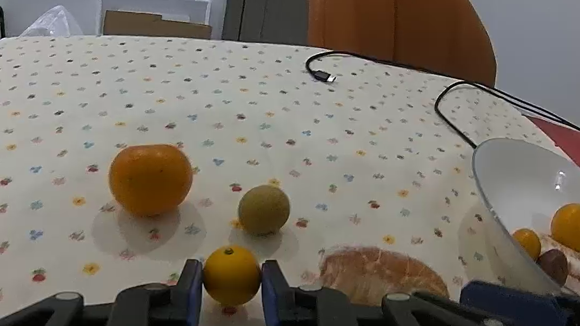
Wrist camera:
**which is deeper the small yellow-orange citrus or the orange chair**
Measured from the camera, the farther of the small yellow-orange citrus and the orange chair is the orange chair.

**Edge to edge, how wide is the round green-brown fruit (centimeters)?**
The round green-brown fruit measures 2.9 cm across.

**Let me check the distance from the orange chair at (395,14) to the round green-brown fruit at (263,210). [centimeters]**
A string stretched from the orange chair to the round green-brown fruit would measure 60.7 cm.

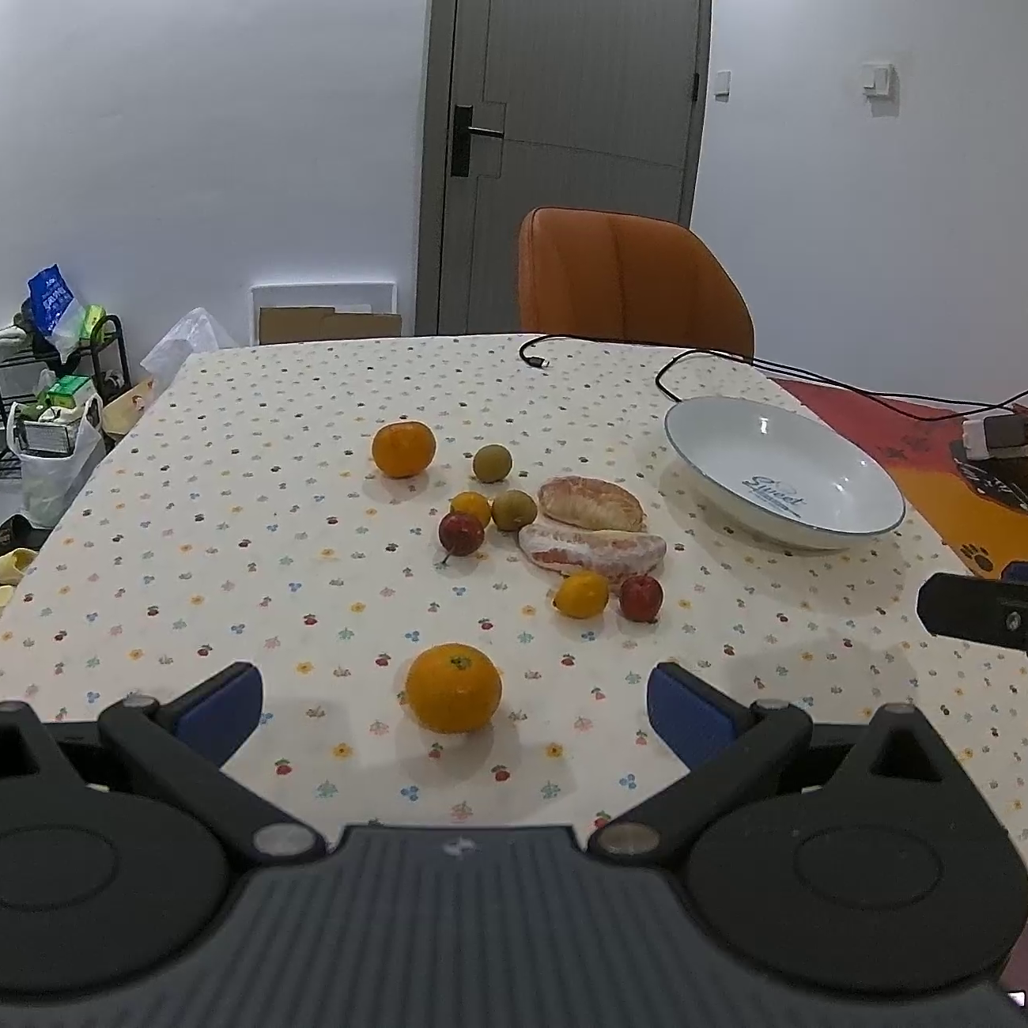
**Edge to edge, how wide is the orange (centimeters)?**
The orange measures 4.1 cm across.

